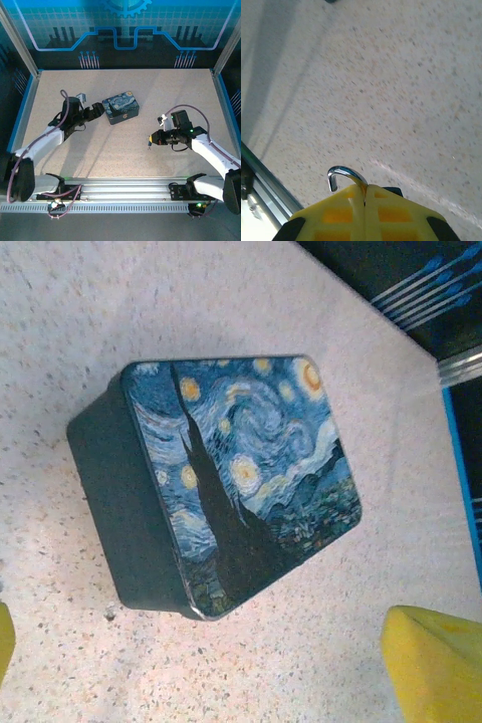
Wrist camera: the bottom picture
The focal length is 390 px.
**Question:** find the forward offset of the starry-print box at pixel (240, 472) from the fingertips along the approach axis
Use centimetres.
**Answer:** Approximately 12.5 centimetres.

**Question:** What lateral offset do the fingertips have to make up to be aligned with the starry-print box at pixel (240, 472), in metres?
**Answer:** Around 0.023 metres right.

